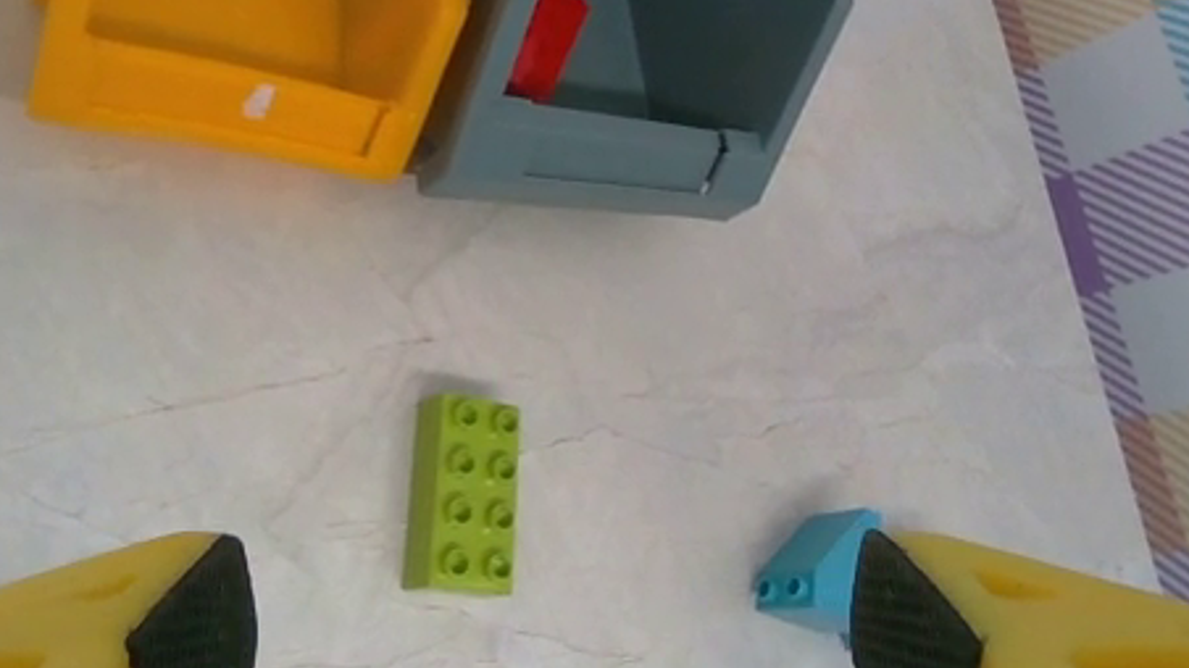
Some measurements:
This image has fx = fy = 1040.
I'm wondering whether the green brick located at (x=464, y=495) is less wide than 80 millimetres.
Yes.
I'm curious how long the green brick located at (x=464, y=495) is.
62 millimetres or so.
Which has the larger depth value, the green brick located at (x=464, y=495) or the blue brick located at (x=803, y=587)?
It's the blue brick.
